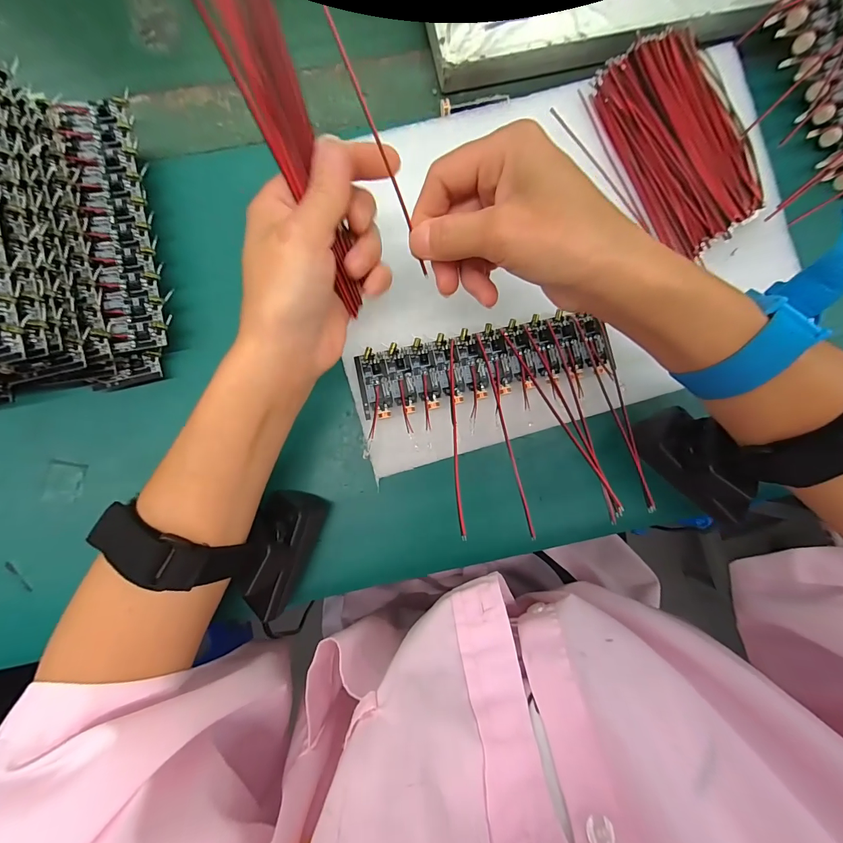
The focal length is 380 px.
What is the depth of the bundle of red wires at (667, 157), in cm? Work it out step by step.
Edge pixels: (635, 40), (729, 230)
Real span ~ 13.8 cm
Span in pixels = sqrt((729 - 635)**2 + (230 - 40)**2) = 212 px
Depth = focal length * real span / span in pixels = 380 * 13.8 / 212 = 24.7 cm
